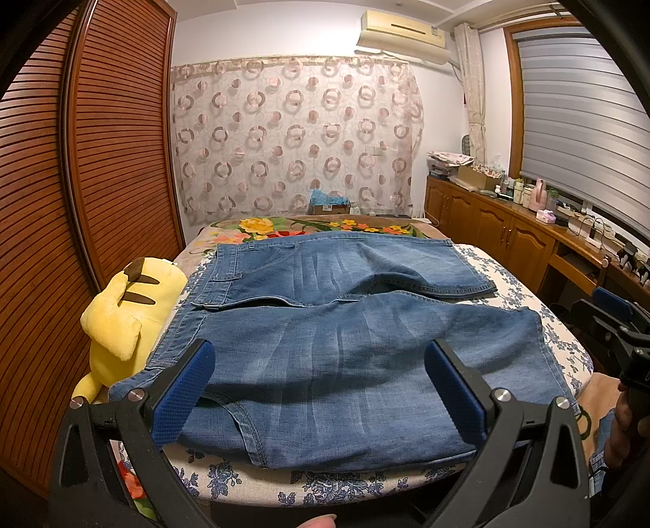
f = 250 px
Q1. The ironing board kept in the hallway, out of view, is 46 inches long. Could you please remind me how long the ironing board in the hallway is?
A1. The ironing board in the hallway is 46 inches long.

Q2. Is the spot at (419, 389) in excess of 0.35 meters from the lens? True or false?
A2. false

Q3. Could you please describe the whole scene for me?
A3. A pair of blue jeans is spread out on a bed with a floral cover, in a room with a slatted wooden wardrobe or screen on the left and a long wooden cabinet on the right. A yellow plush toy sits beside the bed, and a patterned curtain hangs on the far wall near an air conditioner. Black gripper jaws with blue pads reach in from the bottom of the view.

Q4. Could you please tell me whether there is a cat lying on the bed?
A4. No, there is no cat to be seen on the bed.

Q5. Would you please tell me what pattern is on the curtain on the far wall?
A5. The curtain has a pattern of rings and round dots.

